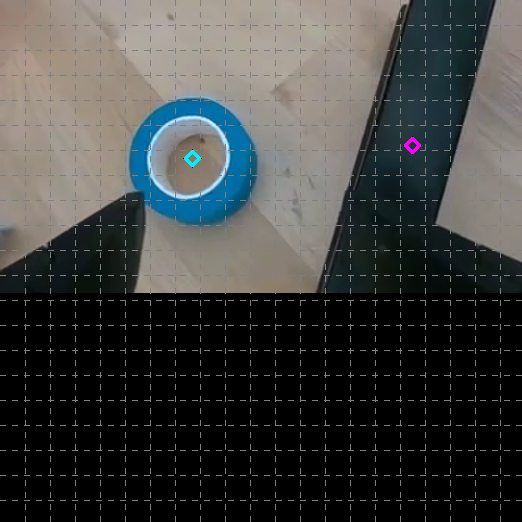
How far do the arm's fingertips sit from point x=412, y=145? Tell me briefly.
Measured from the fingertips, point x=412, y=145 is 8.8cm away.
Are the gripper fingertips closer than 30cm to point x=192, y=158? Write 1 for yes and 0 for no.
1
